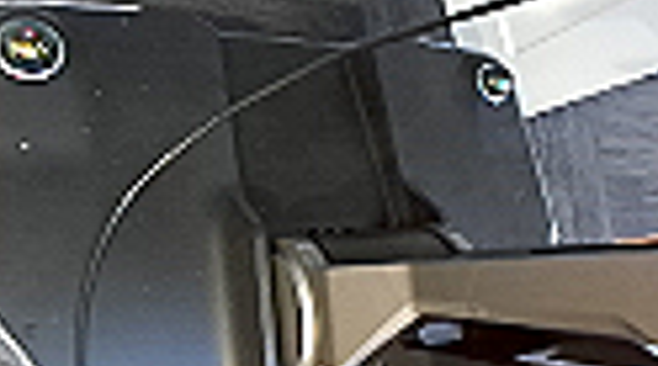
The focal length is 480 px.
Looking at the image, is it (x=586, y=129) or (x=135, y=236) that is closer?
(x=135, y=236)

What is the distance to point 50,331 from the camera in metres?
0.334

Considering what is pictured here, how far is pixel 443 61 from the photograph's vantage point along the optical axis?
638mm

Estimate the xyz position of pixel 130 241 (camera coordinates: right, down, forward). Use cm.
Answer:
(-16.6, 4.8, 38.1)

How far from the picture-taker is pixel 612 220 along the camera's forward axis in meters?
1.223

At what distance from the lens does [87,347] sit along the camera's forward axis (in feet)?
1.122

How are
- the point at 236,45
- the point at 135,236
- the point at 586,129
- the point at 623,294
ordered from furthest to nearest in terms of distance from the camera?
the point at 586,129, the point at 236,45, the point at 135,236, the point at 623,294

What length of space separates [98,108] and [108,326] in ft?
0.612

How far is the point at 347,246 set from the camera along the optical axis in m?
0.390

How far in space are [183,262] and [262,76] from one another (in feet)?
0.810

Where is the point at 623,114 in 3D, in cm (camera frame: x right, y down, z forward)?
(75.0, -17.4, 130.1)

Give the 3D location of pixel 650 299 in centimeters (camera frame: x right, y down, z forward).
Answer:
(12.1, 4.5, 18.9)

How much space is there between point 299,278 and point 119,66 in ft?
0.839

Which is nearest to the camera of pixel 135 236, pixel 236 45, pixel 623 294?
pixel 623 294

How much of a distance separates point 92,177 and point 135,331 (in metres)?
0.132

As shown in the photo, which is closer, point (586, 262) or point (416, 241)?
point (586, 262)

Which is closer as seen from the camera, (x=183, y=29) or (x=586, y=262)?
(x=586, y=262)

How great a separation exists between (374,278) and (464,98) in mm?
397

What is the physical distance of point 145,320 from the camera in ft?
1.206

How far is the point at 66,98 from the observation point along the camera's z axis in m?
0.393

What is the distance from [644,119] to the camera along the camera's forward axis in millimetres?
1342

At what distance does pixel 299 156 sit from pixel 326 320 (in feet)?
0.747

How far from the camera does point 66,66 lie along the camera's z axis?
401 mm
